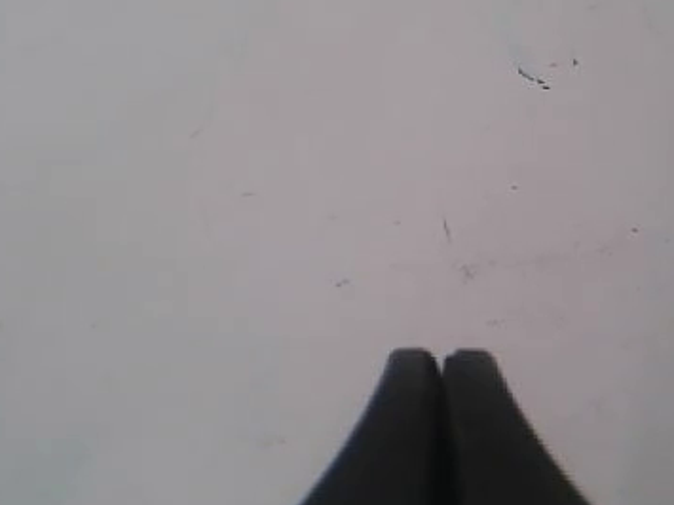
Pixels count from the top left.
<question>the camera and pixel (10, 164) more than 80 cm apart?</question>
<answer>no</answer>
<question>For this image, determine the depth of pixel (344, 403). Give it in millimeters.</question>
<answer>Somewhere near 241 mm.</answer>
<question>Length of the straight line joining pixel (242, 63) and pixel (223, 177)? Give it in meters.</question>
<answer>0.053 m</answer>
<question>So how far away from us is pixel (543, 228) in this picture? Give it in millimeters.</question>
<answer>I'd estimate 267 mm.</answer>
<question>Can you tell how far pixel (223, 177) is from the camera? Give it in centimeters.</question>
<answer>Roughly 29.2 cm from the viewpoint.</answer>
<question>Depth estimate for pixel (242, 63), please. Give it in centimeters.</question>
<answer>The camera is 32.4 cm from pixel (242, 63).</answer>
